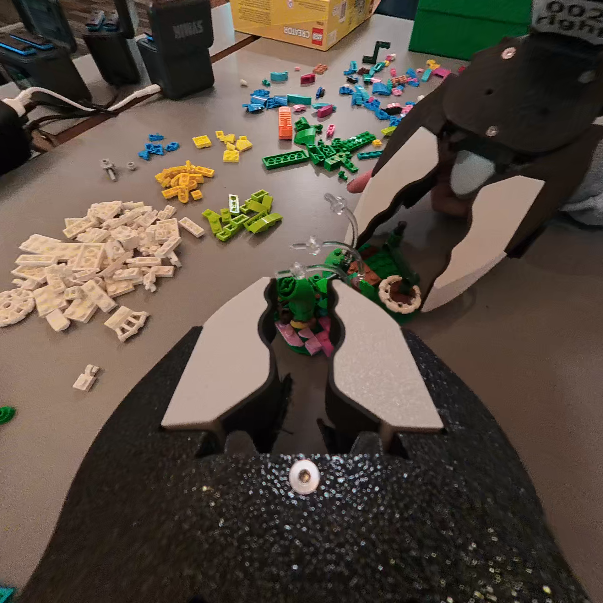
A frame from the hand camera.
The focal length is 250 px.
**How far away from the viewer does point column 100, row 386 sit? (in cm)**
15.0 centimetres.

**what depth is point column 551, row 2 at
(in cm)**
11.2 centimetres.

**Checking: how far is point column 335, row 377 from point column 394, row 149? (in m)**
0.164 metres.

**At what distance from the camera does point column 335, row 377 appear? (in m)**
0.074 metres.

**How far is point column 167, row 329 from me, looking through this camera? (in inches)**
6.7 inches.

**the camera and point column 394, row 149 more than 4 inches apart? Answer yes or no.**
Yes.

